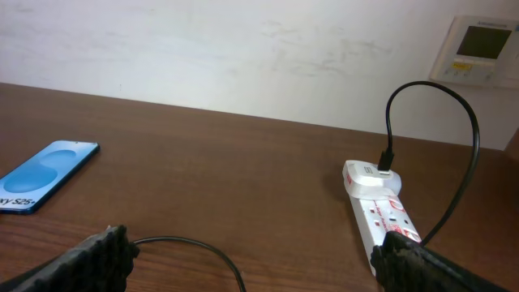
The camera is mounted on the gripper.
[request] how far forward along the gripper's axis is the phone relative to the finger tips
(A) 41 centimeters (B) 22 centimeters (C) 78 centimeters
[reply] (B)
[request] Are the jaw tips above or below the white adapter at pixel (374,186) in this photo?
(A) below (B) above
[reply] (A)
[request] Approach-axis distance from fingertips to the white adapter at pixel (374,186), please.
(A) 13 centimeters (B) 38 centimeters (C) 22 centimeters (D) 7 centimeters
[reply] (C)
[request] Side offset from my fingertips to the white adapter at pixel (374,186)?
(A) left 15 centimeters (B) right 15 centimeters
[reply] (B)
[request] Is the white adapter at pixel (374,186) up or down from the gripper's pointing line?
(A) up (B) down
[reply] (B)
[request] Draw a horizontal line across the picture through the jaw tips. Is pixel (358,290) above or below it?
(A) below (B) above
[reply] (A)
